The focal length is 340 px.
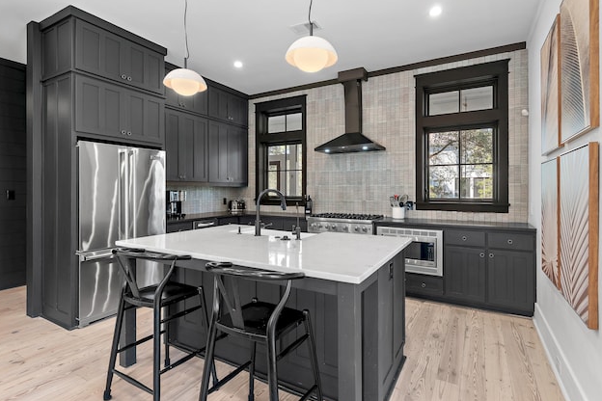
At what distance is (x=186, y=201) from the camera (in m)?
5.19

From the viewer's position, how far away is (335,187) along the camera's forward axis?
5.08m

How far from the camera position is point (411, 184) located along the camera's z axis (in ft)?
14.6

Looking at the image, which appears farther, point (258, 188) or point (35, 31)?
point (258, 188)

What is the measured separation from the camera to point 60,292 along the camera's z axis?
3242 millimetres

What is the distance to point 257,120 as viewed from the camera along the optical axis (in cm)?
577

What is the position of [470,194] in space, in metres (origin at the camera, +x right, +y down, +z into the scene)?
(2.13, -0.08, 4.20)

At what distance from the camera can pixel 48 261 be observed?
3.36 metres

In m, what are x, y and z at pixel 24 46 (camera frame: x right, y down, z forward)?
(-3.14, -1.75, 3.82)

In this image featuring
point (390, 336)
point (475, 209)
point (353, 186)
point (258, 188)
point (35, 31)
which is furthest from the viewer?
point (258, 188)

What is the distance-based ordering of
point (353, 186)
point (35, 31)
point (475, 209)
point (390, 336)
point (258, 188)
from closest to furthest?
point (390, 336) < point (35, 31) < point (475, 209) < point (353, 186) < point (258, 188)

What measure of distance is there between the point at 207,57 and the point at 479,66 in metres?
3.31

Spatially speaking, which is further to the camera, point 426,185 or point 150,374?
point 426,185

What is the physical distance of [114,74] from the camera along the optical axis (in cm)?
341

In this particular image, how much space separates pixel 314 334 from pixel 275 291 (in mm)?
356

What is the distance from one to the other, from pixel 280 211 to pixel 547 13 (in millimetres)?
4059

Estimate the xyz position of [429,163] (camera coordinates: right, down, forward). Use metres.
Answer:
(1.71, -0.49, 4.44)

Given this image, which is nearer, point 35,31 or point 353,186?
point 35,31

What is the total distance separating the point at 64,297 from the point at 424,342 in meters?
3.32

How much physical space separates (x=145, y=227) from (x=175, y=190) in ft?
4.62

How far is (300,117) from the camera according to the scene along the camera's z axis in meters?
5.55

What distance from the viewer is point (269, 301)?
219 cm

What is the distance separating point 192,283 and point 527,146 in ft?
12.4
